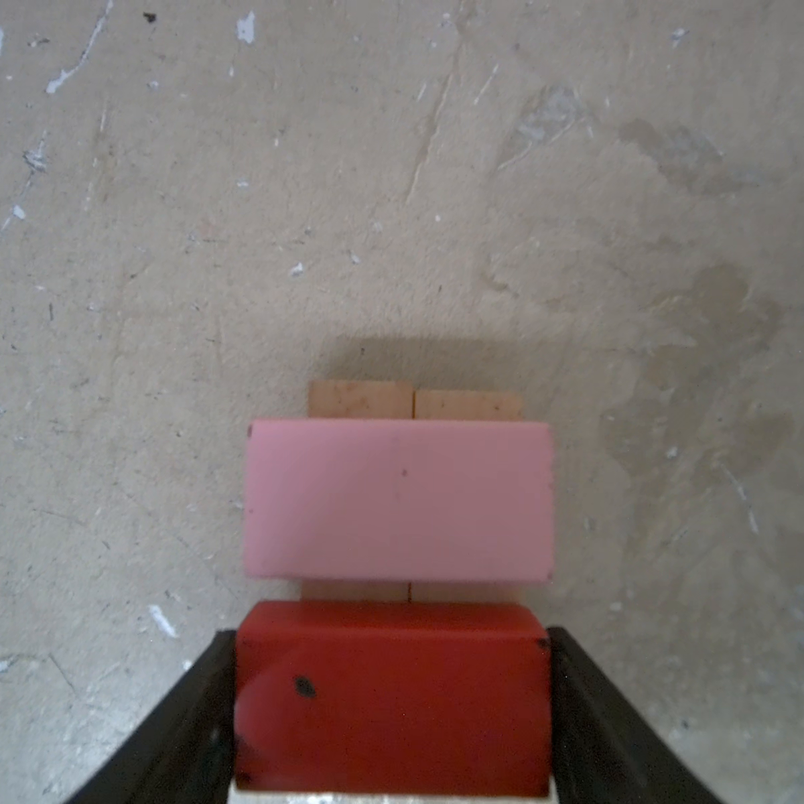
Prompt: How far does the red brick @ 390,695 sit from the gripper fingertips, in cm? Answer in JSON.
Response: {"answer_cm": 1}

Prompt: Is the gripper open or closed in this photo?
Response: Closed around an object

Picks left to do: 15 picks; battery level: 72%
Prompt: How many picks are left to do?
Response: There are 15 picks left to do.

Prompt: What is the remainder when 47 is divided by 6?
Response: Five

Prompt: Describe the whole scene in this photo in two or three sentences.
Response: Two dark gripper fingers hold a red block at the bottom of the view. Beyond it, a pink block lies across plain wooden pieces. They are on a worn, greyish-beige surface with scratches, white specks and stains.

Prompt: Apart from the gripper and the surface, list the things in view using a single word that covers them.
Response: Blocks

